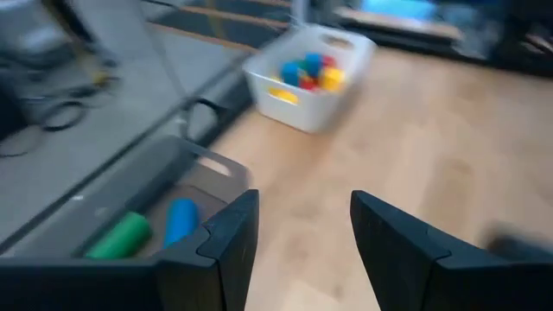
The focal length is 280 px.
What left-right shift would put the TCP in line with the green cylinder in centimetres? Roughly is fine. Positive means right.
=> -17
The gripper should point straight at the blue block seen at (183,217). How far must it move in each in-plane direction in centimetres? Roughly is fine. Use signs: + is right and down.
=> (-12, 11)
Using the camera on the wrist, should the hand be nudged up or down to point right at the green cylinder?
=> down
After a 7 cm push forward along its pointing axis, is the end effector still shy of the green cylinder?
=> Yes
